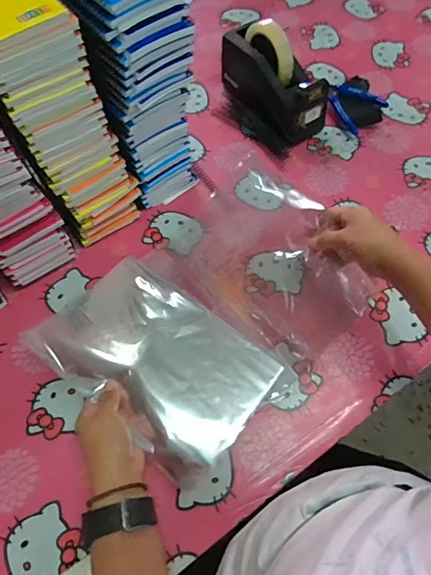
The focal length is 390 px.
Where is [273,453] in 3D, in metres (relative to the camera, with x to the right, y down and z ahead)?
(0.067, 0.192, 0.455)

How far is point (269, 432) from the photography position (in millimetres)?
465

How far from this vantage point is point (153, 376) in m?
0.457

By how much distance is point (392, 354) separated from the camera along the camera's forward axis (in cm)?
50.7

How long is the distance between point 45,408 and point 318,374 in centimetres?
33.5

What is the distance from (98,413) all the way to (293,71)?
0.574 m

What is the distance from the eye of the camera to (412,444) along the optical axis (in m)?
1.246

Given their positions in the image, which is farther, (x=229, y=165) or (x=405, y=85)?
(x=405, y=85)

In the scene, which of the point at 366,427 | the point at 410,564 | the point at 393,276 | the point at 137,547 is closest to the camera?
the point at 410,564

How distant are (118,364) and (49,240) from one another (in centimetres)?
18.9

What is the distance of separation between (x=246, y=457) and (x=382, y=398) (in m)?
0.181

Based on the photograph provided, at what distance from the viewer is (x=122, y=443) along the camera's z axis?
0.391 m

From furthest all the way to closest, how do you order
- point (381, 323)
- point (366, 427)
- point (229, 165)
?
point (366, 427) → point (229, 165) → point (381, 323)

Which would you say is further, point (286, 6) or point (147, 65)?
point (286, 6)

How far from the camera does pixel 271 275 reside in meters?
0.554

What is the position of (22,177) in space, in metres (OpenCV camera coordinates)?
(-0.207, -0.118, 0.425)

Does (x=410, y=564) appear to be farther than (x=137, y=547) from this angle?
No

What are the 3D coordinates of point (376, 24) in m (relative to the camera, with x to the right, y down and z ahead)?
(0.335, -0.549, 0.823)

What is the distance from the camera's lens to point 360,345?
50.9 centimetres

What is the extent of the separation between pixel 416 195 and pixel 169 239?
392 millimetres

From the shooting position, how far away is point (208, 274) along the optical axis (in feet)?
1.784

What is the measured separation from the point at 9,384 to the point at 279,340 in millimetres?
338

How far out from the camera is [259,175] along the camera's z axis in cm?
62.9
